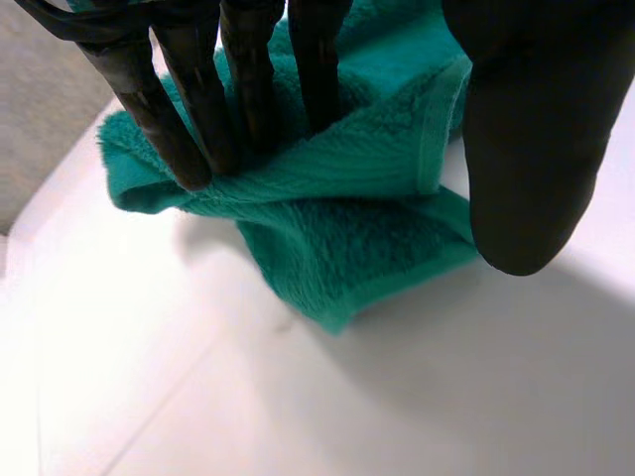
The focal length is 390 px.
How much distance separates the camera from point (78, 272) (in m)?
0.35

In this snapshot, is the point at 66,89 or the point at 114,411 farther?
the point at 66,89

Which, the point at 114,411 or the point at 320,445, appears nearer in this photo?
the point at 320,445

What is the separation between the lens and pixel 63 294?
0.34 metres

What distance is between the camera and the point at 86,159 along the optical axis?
0.52 m

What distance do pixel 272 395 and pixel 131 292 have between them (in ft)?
0.53

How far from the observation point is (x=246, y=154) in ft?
0.47

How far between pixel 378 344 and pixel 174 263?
0.17m

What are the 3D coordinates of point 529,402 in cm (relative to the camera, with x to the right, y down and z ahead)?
(6.1, 4.7, 11.2)

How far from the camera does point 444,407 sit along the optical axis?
0.405 feet

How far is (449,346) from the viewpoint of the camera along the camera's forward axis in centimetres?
13.1

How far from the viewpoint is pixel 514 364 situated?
118 millimetres

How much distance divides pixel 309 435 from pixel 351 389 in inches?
0.96

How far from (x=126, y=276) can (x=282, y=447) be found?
199 mm

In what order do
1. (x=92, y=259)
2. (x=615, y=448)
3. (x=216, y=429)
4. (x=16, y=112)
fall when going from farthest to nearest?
(x=16, y=112) → (x=92, y=259) → (x=216, y=429) → (x=615, y=448)

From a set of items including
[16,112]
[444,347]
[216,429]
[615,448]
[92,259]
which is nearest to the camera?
[615,448]

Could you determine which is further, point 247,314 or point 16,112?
point 16,112

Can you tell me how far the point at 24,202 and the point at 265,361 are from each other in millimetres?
604

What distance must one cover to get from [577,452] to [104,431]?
23.0cm

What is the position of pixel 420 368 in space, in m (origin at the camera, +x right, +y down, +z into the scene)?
(0.035, 0.044, 0.133)

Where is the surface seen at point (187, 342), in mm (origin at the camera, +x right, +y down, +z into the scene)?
(-72, 56, 214)

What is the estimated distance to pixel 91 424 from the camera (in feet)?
0.75

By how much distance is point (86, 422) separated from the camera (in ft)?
0.77
